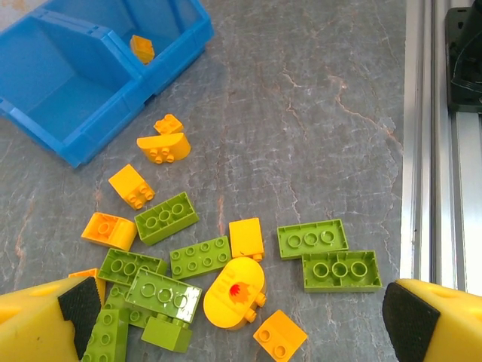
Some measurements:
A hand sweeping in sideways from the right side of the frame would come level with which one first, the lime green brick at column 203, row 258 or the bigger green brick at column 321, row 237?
The bigger green brick
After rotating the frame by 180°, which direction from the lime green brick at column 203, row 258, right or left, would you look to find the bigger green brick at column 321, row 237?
Left
